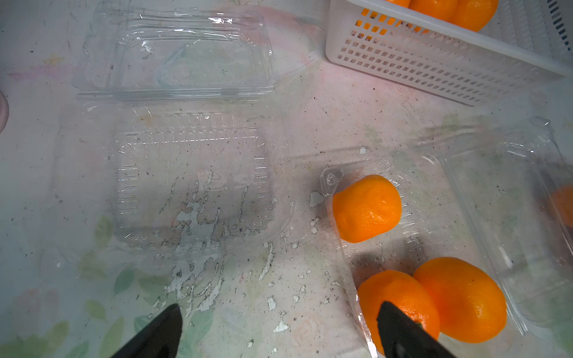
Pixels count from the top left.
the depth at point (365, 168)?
27.7 centimetres

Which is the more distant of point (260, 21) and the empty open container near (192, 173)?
point (260, 21)

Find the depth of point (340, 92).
30.2 centimetres

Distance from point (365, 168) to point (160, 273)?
27.6 centimetres

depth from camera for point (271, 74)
29.1 centimetres

